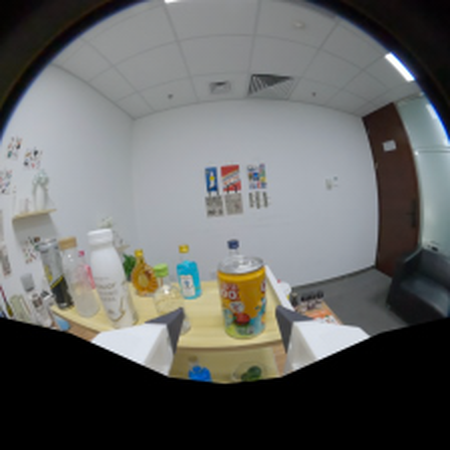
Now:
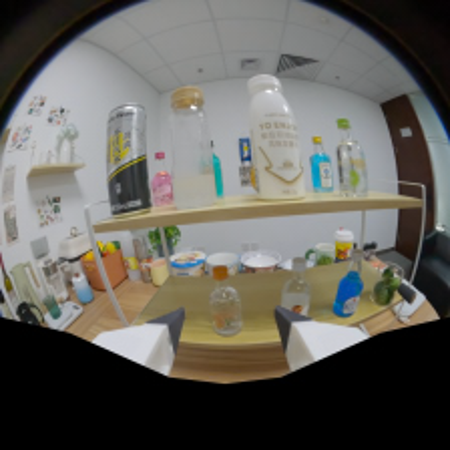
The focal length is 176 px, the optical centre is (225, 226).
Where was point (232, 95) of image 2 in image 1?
[201, 122]
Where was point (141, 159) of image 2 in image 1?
[60, 279]
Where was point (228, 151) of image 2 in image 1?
[195, 182]
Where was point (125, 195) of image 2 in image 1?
[59, 300]
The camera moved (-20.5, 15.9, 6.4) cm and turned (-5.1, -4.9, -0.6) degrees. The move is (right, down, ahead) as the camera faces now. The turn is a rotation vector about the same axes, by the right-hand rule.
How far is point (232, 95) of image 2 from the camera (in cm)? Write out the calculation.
Match in image 1: (201, 122)
Lens distortion: too large to triangulate
Estimated depth ~ 169.7 cm
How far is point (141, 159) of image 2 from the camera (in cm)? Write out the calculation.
Match in image 1: (60, 279)
Lens distortion: too large to triangulate
Estimated depth ~ 17.8 cm
